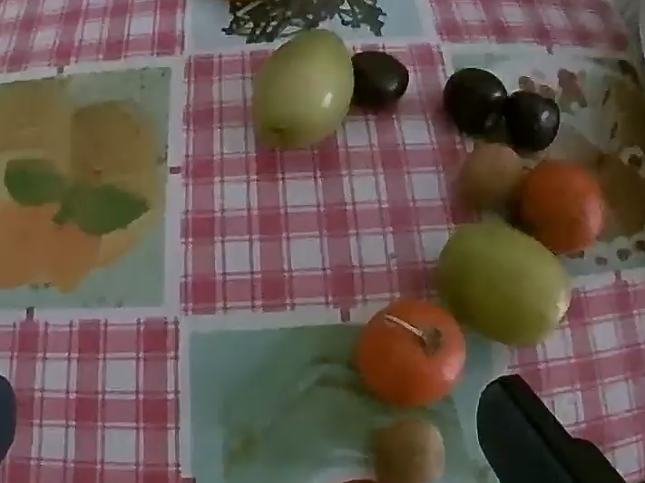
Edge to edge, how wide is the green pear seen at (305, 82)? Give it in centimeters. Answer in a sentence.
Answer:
To grasp the green pear seen at (305, 82), the gripper must open about 3.8 centimetres.
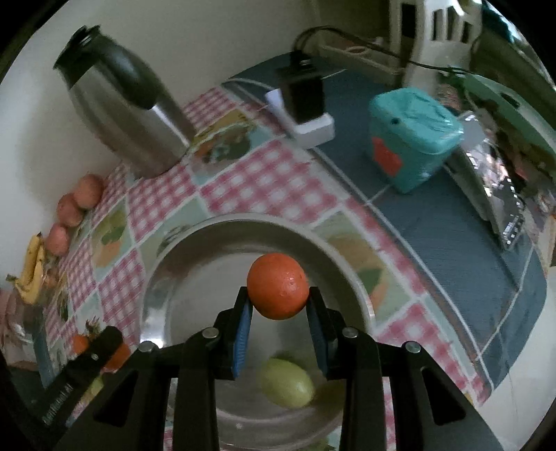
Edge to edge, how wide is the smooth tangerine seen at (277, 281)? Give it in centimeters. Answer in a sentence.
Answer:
To grasp the smooth tangerine seen at (277, 281), the gripper must open about 3.1 centimetres.
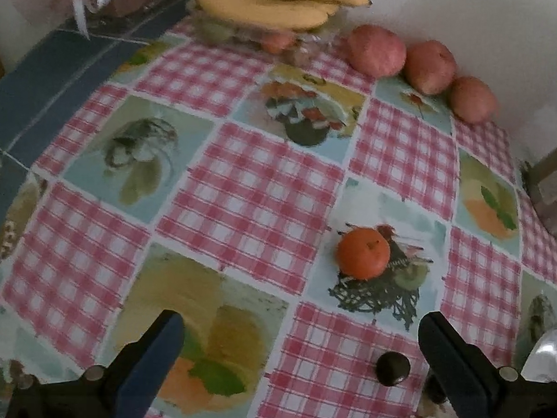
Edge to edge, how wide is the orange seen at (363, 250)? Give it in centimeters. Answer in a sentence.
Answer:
To grasp the orange seen at (363, 250), the gripper must open about 4.0 centimetres.
